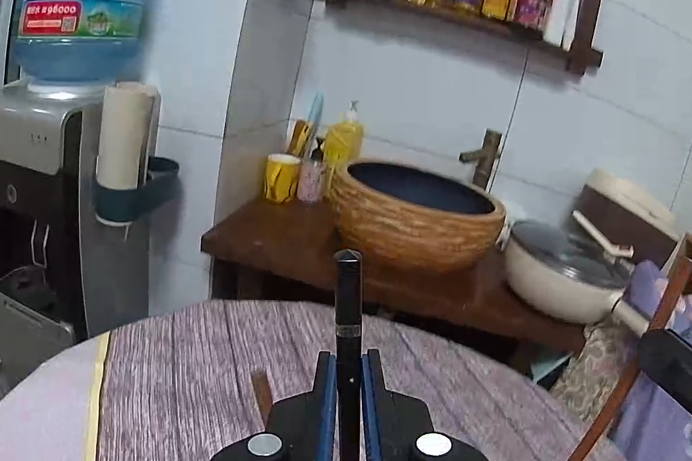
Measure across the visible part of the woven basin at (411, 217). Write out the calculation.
Actual size ~ 34.0 cm
Edges: (329, 194), (494, 241)
Apparent size = sqrt((494 - 329)**2 + (241 - 194)**2) = 172 px
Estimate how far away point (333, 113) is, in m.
1.10
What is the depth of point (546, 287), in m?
0.72
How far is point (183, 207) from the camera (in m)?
0.85
